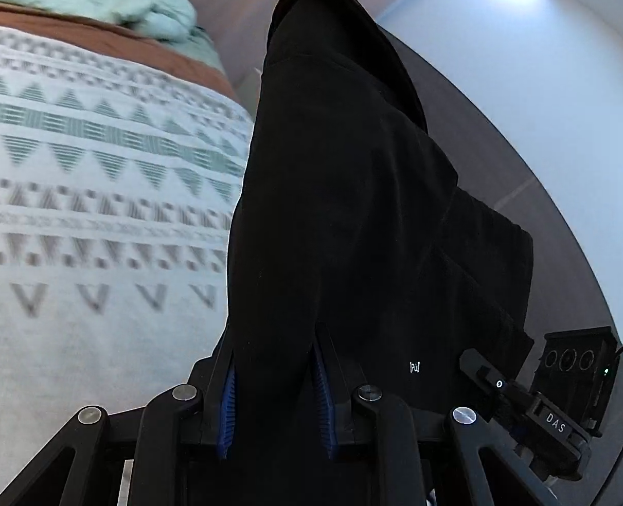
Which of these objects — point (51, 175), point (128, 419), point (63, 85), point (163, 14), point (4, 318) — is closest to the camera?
point (128, 419)

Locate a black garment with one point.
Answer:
(339,212)

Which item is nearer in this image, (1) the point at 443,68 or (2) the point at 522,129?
(2) the point at 522,129

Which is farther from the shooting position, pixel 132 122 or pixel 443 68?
pixel 443 68

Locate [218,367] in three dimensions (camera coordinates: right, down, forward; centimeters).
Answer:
(-2.7, 3.4, 8.7)

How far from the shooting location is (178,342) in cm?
36.7

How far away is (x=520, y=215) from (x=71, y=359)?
1.509m

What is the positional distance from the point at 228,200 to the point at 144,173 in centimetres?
18.1

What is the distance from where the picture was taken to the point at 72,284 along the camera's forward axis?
0.292m

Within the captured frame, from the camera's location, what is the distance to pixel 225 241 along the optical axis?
54.5 cm

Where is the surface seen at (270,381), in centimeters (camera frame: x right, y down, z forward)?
(-1.3, 4.2, 9.8)

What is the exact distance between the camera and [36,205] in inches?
11.60

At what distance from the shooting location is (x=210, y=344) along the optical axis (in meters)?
0.401

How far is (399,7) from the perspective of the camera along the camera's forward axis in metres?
1.564

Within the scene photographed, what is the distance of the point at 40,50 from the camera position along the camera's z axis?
394mm

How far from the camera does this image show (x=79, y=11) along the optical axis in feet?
1.751

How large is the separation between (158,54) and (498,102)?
1.475 meters

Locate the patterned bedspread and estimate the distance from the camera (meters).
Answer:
(15, 201), 0.269 meters

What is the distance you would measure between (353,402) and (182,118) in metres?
0.760
